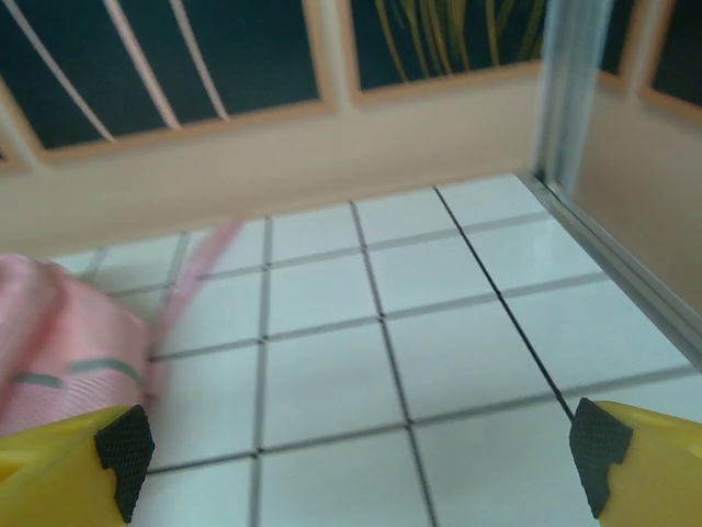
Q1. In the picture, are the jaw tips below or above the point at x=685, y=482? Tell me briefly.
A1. In the picture, the jaw tips are above the point at x=685, y=482.

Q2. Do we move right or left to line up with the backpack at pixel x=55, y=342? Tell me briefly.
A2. left

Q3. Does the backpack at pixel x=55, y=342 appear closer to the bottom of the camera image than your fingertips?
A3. No.

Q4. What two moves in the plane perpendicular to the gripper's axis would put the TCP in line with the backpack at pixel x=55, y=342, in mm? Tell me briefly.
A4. The gripper should go 205mm to the left and 104mm down.

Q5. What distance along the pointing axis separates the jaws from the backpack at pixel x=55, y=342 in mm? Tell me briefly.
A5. Roughly 171mm ahead of the tips.

